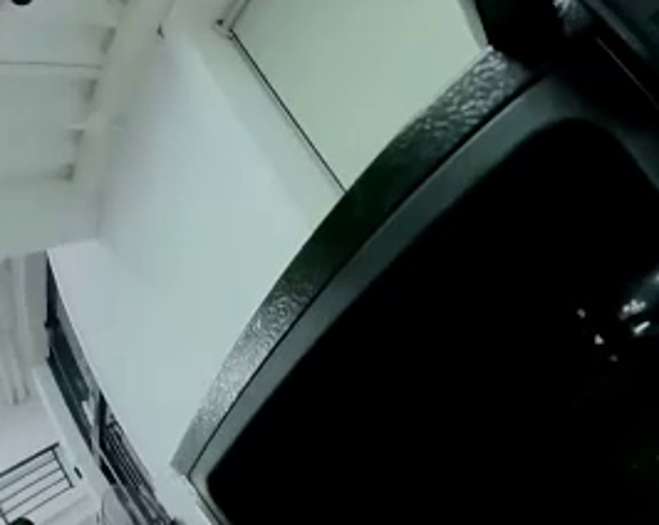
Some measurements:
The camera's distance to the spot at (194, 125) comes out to 4.7ft.
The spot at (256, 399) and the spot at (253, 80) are 4.8ft apart.
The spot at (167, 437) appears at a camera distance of 6.9ft.
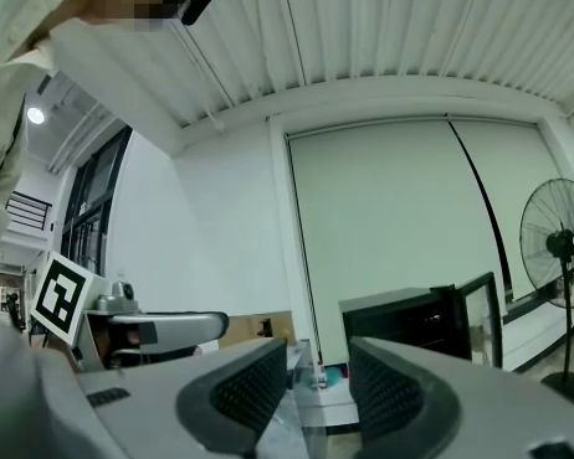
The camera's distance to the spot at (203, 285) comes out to 4.7ft.
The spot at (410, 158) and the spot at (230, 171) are 5.3ft apart.
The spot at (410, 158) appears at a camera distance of 4.6ft.
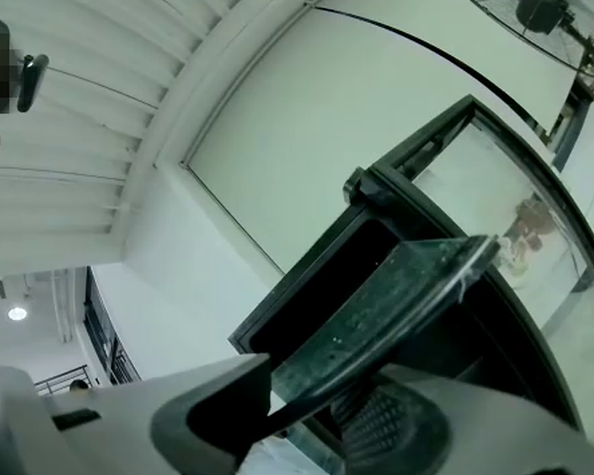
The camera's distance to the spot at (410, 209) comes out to 0.7ft.
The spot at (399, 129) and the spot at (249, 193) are 3.2ft apart.
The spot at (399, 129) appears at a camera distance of 3.2ft.
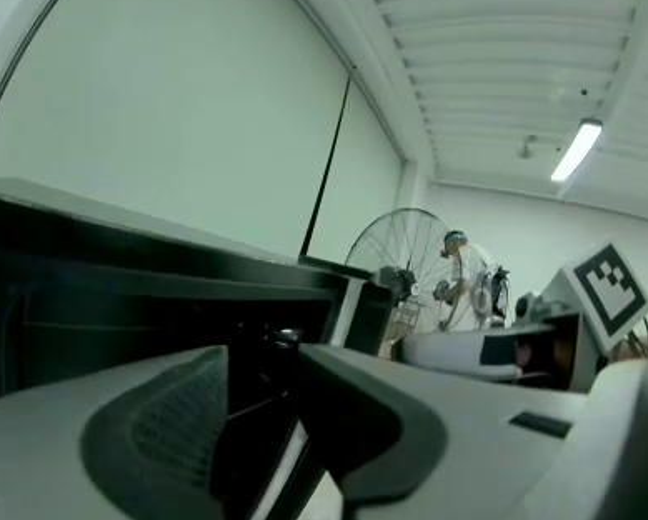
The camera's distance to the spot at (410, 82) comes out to 6.9ft.
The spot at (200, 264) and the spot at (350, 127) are 6.7ft apart.
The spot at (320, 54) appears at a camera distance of 4.5ft.
